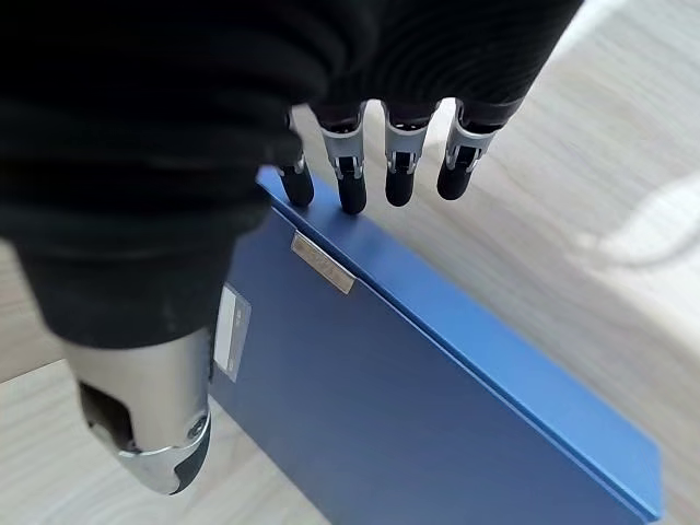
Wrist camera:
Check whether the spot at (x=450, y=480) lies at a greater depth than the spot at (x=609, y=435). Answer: yep
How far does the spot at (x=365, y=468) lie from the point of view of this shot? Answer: 21.7 centimetres
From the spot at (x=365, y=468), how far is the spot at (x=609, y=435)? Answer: 13.4 centimetres
